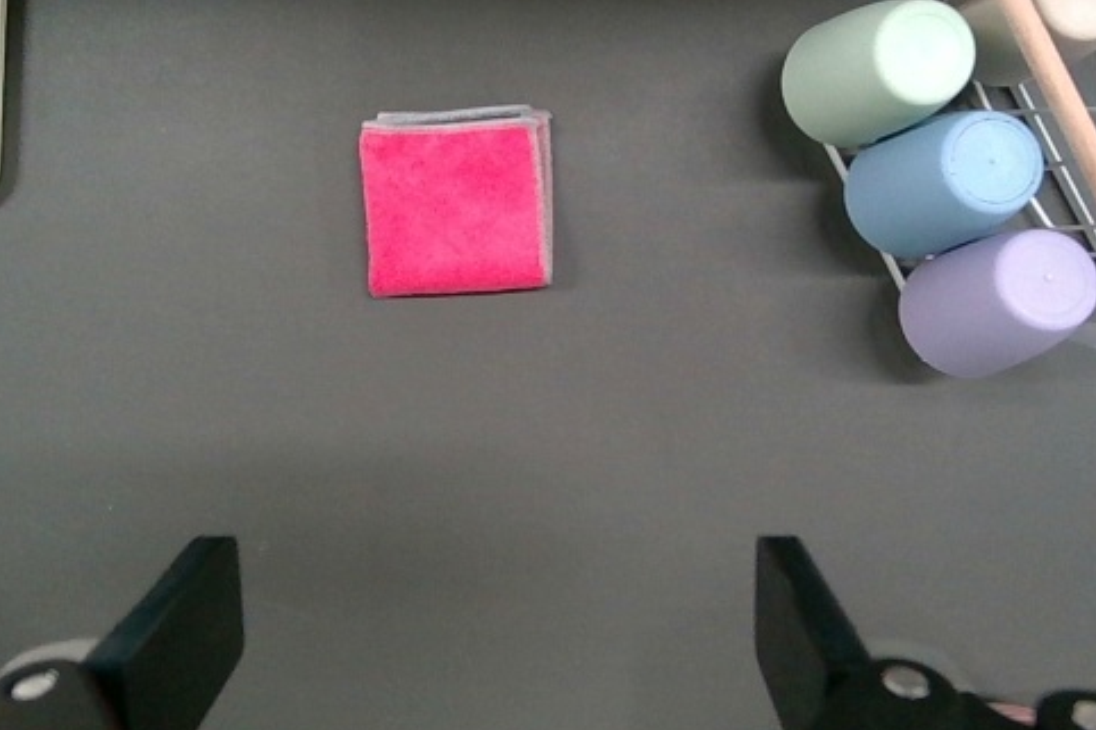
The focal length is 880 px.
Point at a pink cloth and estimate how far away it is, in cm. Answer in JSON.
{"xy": [460, 201], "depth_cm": 58.2}
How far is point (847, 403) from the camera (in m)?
0.596
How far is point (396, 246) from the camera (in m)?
0.584
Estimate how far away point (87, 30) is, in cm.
60.4
